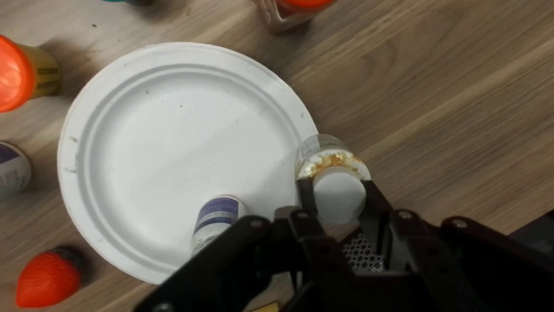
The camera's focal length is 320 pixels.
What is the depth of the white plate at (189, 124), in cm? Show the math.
Actual span ≈ 20.7 cm
Opposite edges: (68, 212), (286, 84)
Span in pixels = sqrt((286 - 68)^2 + (212 - 84)^2) = 253 px
Distance from the camera = focal length * actual span / span in pixels = 320 * 20.7 / 253 = 26.2 cm
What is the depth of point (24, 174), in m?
0.26
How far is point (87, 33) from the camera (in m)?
0.25
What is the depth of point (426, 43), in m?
0.28
